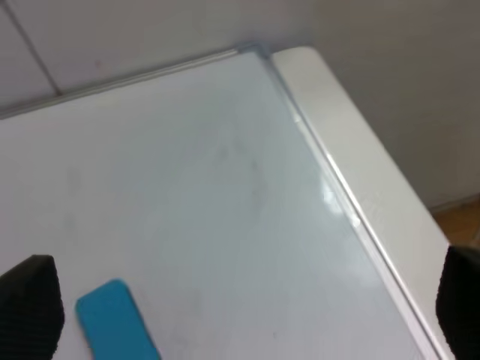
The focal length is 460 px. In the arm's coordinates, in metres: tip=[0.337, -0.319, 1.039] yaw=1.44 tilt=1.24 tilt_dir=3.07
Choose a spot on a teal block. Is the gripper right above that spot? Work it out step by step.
Teal block: pixel (115, 319)
Going straight down, the gripper lands: below the image
Gap right in the image ≈ -0.152 m
Gap up in the image ≈ 0.161 m
Image right, in the arm's axes = (cos(yaw), sin(yaw)) = (cos(1.44), sin(1.44)) = (0.130, 0.991)
Image up, in the arm's axes = (-sin(yaw), cos(yaw)) = (-0.991, 0.130)
Move = gap right × image right + gap up × image up = -0.152 × (0.130, 0.991) + 0.161 × (-0.991, 0.130) = (-0.179, -0.130) m
New position = tip + move = (0.337, -0.319) + (-0.179, -0.130) = (0.158, -0.449) m
Length of the move = √((-0.179)² + (-0.130)²) = 0.221 m
Lined up (within 0.02 m)? 0.221 ≥ 0.02, so no
